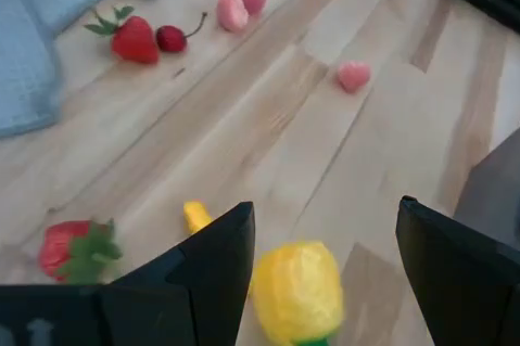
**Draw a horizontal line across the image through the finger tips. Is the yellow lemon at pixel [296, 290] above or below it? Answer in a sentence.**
In the image, the yellow lemon at pixel [296, 290] is below the finger tips.

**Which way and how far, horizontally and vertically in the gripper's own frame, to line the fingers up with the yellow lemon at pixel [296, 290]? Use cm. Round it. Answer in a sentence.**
The alignment correction needed for the yellow lemon at pixel [296, 290] in the end effector's frame is 1 cm left and 7 cm down.

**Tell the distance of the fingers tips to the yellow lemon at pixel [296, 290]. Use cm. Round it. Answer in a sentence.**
The gap between the jaw tips and the yellow lemon at pixel [296, 290] is about 8 cm.

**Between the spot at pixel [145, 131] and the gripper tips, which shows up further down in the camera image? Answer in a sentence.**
In the camera image, the gripper tips appear further down.

